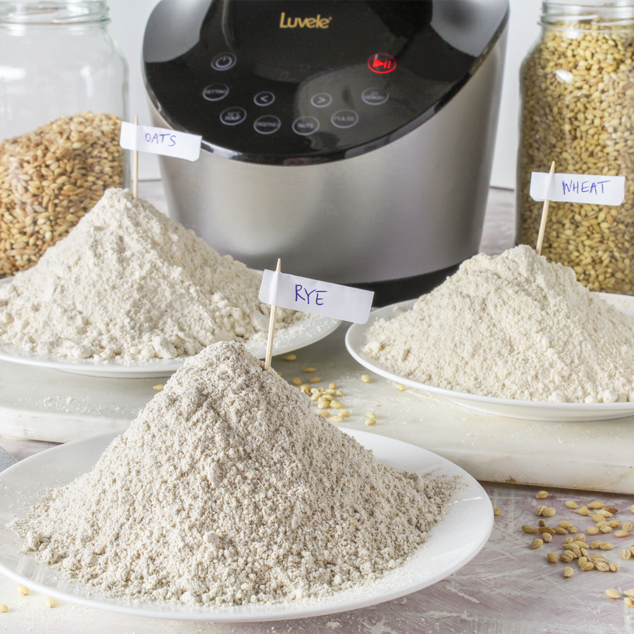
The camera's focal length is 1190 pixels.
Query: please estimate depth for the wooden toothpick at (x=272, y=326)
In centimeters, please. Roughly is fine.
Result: 52
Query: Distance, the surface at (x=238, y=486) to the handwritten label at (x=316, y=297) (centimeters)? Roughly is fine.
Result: 10
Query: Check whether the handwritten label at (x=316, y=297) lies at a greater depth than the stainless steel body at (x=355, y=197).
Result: No.
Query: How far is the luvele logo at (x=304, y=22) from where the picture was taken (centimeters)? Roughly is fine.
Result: 74
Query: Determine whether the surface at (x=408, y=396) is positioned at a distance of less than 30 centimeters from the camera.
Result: No.
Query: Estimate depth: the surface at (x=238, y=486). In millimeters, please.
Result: 482
